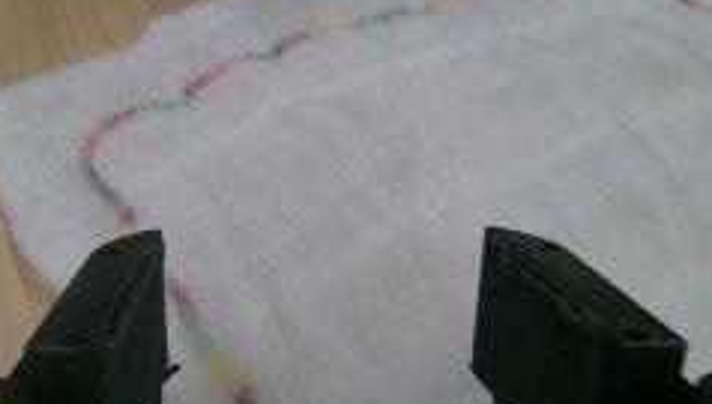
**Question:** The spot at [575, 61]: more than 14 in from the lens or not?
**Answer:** no

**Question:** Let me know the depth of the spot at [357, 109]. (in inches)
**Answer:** About 7.9 in.

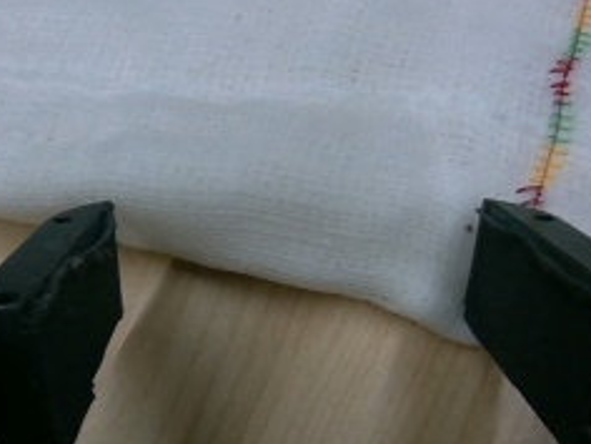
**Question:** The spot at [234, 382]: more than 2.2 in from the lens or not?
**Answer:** yes

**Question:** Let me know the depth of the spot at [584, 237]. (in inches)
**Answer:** About 3.2 in.

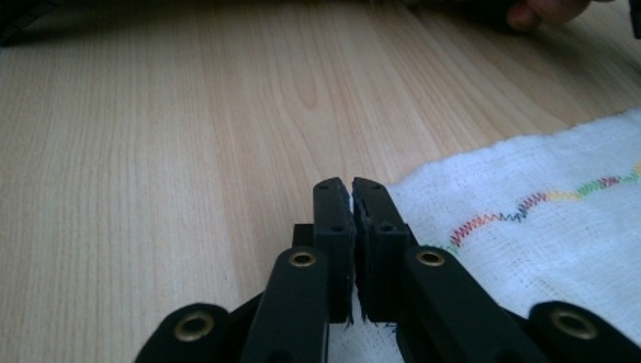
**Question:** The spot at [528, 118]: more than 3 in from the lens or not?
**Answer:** yes

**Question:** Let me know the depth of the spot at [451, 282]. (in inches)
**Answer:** About 2.4 in.

